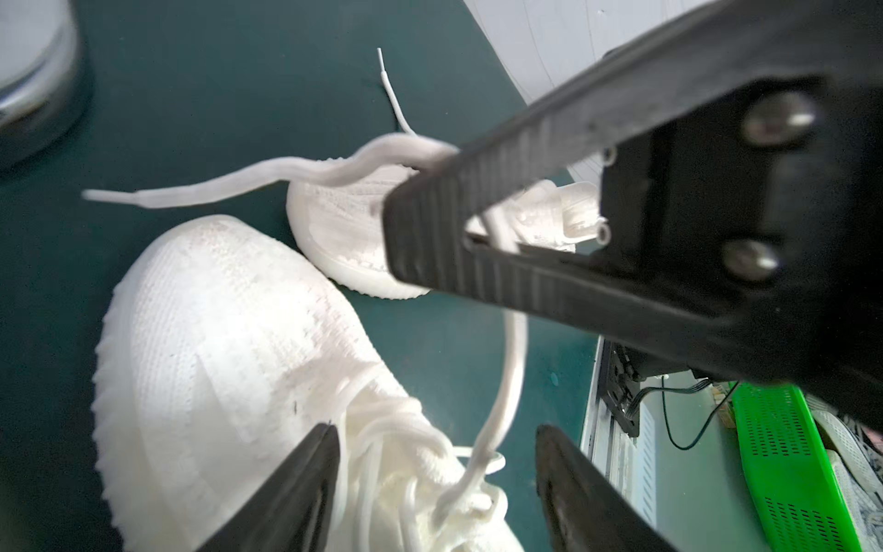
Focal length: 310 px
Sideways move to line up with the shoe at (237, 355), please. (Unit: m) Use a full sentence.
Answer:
The lateral shift required before the jaws line up with the shoe at (237, 355) is 0.067 m left.
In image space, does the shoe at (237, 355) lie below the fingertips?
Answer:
No.
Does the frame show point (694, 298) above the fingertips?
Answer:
Yes.
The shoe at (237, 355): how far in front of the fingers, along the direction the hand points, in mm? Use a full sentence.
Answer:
Along where the gripper points, the separation between its tips and the shoe at (237, 355) is 18 mm.
